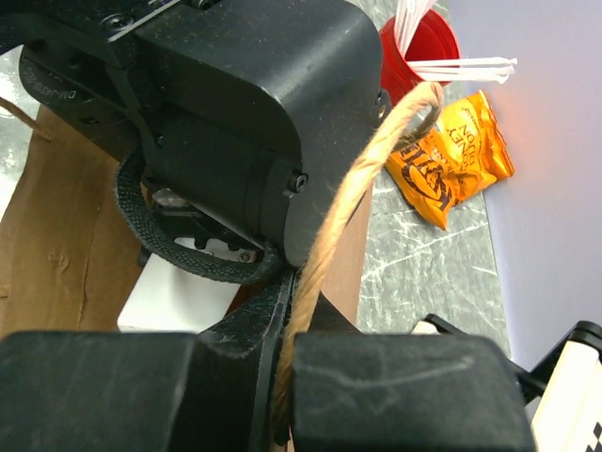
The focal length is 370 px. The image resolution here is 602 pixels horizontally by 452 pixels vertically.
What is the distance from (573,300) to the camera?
1.858ft

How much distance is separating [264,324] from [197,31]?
0.068 meters

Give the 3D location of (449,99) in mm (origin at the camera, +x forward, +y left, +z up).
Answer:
(670, -257, 227)

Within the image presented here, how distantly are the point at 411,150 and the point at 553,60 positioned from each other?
10.33 inches

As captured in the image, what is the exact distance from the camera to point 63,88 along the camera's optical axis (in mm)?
118

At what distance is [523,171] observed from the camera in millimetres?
622

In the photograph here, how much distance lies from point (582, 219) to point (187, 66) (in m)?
0.639

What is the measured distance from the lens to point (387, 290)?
1.780ft

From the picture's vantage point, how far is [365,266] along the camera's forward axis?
53.2 cm

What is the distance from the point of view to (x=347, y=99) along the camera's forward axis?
89 millimetres

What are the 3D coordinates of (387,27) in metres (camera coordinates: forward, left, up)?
(0.432, -0.093, 0.230)

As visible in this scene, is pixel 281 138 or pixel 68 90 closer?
pixel 281 138

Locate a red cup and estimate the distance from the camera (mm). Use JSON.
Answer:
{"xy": [419, 42], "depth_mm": 493}

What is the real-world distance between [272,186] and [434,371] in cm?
6.8

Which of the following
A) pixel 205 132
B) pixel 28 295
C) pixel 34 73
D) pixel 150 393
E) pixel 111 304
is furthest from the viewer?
pixel 111 304

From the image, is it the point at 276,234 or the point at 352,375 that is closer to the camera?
the point at 352,375

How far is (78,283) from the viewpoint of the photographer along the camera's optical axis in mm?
200

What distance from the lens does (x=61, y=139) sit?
0.619 ft
